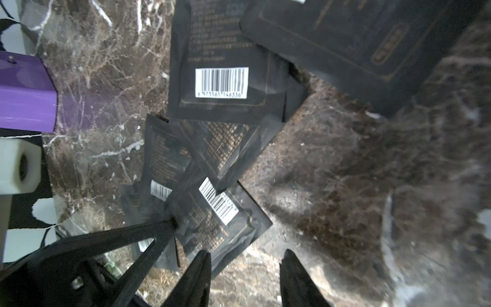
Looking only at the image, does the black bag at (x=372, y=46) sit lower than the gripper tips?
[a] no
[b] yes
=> [a] no
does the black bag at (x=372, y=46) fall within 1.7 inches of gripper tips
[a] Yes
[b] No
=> [b] No
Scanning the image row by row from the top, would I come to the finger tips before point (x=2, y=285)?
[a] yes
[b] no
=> [a] yes
